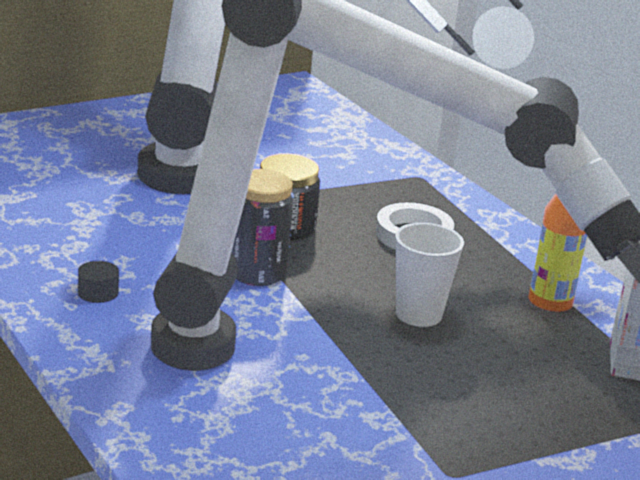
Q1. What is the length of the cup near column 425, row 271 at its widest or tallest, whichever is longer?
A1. 0.13 meters

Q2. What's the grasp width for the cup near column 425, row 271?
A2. 0.07 meters

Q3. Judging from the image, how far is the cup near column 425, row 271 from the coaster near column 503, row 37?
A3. 0.43 meters

